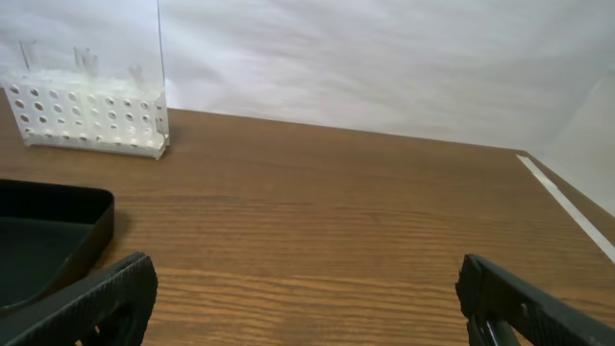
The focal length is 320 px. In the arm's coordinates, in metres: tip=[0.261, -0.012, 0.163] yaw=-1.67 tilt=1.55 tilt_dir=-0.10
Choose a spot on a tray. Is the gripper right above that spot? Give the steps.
Tray: pixel (38, 241)
Going straight down, the gripper lands: below the image
Error right in the image ≈ -0.241 m
Error up in the image ≈ 0.155 m
Image right, in the arm's axes = (cos(yaw), sin(yaw)) = (cos(-1.67), sin(-1.67)) = (-0.099, -0.995)
Image up, in the arm's axes = (-sin(yaw), cos(yaw)) = (0.995, -0.099)
Move = error right * image right + error up * image up = -0.241 * (-0.099, -0.995) + 0.155 * (0.995, -0.099) = (0.178, 0.224) m
New position = tip + move = (0.261, -0.012) + (0.178, 0.224) = (0.439, 0.212) m
Length of the move = sqrt(0.178^2 + 0.224^2) = 0.286 m
Lined up (within 0.02 m)? 0.286 >= 0.02, so no
